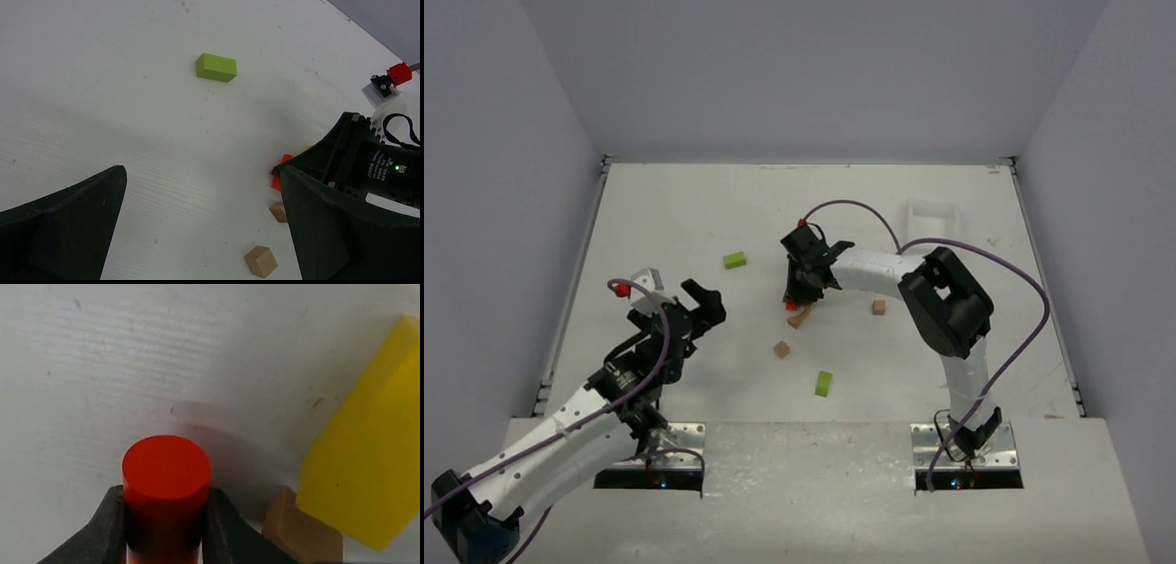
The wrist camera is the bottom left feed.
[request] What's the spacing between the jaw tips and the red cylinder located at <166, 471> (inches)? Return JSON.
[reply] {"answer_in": 1.1}
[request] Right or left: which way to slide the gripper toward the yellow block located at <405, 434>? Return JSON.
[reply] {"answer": "right"}
